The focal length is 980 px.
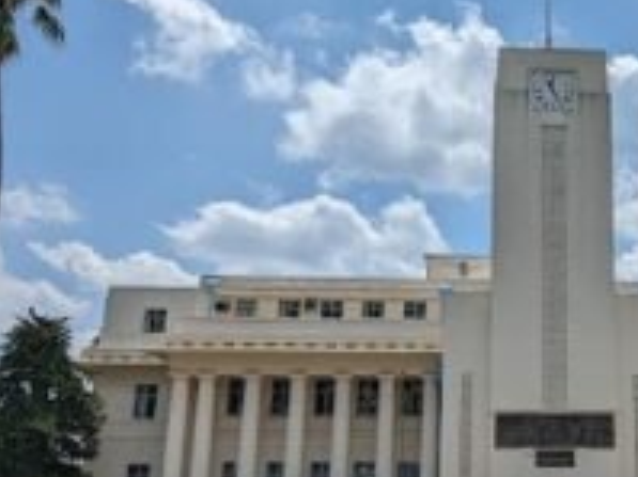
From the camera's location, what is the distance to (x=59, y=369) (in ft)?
145

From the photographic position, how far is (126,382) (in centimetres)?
4845

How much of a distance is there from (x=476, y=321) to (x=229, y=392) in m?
12.4

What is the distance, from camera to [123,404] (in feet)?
158

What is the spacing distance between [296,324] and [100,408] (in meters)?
9.38

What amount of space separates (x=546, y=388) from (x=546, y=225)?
643 cm

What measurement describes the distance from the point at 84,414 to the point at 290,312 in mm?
11087

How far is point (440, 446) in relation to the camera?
37869 mm

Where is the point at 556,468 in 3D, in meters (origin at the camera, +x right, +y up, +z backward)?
(8.87, -8.67, -35.63)

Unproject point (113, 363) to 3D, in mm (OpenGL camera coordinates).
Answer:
(-8921, -5757, -48125)

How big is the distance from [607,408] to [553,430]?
7.41 feet

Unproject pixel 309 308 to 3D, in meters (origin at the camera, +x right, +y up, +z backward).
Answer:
(-0.20, -3.55, -50.45)

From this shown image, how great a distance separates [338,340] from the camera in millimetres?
42837

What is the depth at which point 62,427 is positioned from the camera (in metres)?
43.6

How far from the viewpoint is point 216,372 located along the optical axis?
43.4 m

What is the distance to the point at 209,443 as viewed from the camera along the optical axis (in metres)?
43.1

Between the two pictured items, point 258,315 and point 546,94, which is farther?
point 258,315

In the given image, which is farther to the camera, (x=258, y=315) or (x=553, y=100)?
(x=258, y=315)

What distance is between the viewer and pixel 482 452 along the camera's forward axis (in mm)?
36483

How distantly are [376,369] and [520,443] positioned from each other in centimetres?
828
